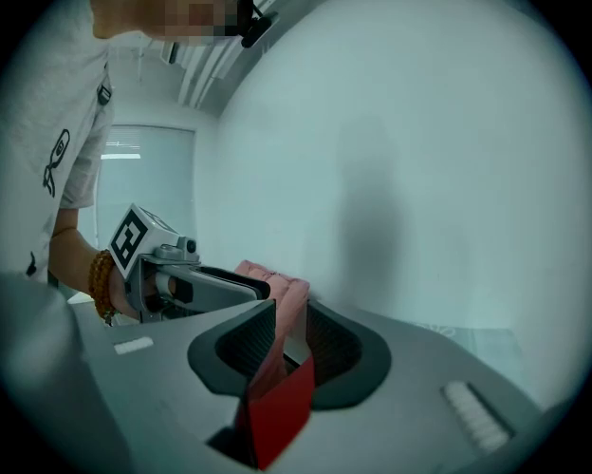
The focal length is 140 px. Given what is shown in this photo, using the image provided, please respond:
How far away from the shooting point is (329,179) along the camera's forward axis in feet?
1.847

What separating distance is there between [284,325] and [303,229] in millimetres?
433

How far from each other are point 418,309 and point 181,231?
6.562ft

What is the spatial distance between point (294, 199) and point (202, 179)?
1468 mm

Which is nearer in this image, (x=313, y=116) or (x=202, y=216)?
(x=313, y=116)

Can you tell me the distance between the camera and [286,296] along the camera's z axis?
555mm

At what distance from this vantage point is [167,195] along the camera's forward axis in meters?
1.218

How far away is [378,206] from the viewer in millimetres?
447

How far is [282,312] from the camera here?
0.500 meters

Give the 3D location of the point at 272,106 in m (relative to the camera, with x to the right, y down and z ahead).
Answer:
(-0.153, -0.863, 0.735)

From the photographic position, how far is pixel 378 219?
0.454 meters

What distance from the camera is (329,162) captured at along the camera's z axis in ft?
1.800

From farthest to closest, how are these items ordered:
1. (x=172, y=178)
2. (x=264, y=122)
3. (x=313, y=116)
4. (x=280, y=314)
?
(x=172, y=178)
(x=264, y=122)
(x=313, y=116)
(x=280, y=314)

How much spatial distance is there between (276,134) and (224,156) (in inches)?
35.66

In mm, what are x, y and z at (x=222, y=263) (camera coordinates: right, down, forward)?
(-837, 308, 1509)

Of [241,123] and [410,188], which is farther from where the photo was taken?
[241,123]

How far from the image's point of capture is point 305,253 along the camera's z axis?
705 mm
